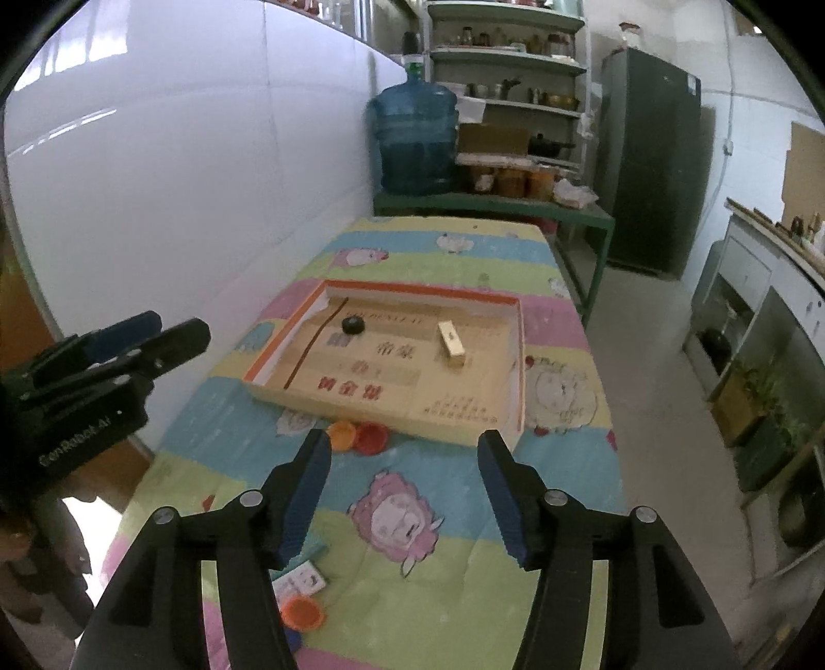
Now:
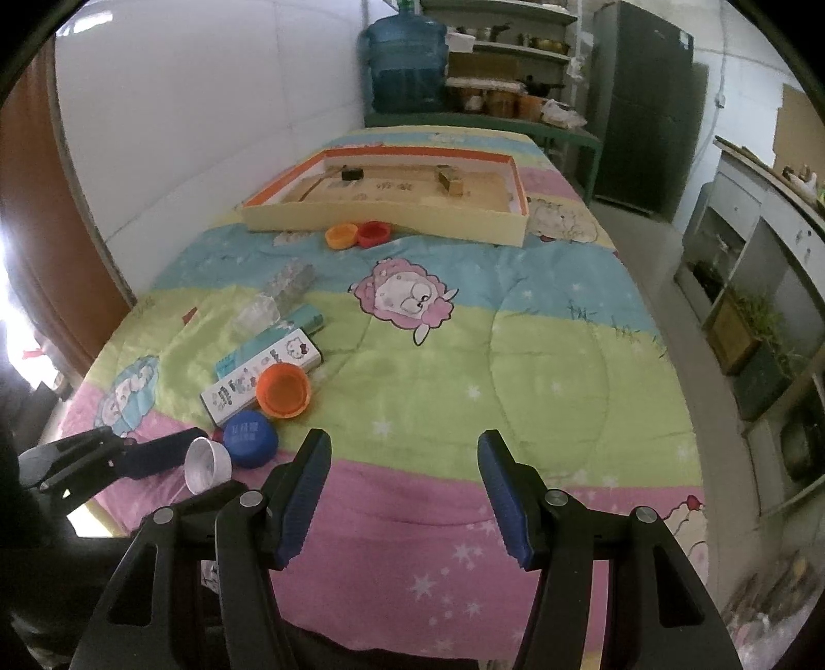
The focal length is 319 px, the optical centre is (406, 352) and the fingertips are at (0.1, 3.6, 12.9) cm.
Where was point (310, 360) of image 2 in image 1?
[319, 588]
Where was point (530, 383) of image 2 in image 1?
[491, 609]
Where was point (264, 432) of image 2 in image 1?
[290, 635]
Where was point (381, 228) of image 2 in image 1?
[379, 431]
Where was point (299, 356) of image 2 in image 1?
[311, 585]
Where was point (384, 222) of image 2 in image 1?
[382, 426]
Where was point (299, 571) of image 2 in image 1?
out of view
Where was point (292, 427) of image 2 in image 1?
[311, 635]
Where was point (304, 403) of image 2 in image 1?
[318, 620]
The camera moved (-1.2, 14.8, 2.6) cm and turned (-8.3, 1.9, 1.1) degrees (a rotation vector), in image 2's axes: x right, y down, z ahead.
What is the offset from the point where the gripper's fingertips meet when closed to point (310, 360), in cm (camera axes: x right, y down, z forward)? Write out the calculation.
In image 1: (319, 588)
Lens distortion: too large to triangulate
Depth: about 18.2 cm
Right of the camera: about -5.7 cm
Down from the camera: about 0.5 cm
From the fingertips = (right, down, depth) - fingertips = (-5.7, 0.5, 18.2) - (0.1, 3.6, 12.9) = (-5.8, -3.1, 5.3) cm
Between the fingers? no
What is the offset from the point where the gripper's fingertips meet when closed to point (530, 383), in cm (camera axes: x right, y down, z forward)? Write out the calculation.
In image 1: (491, 609)
Lens distortion: too large to triangulate
Depth: about 17.7 cm
Right of the camera: about 7.3 cm
Down from the camera: about 1.8 cm
From the fingertips = (right, down, depth) - fingertips = (7.3, 1.8, 17.7) - (0.1, 3.6, 12.9) = (7.2, -1.8, 4.8) cm
Between the fingers? no
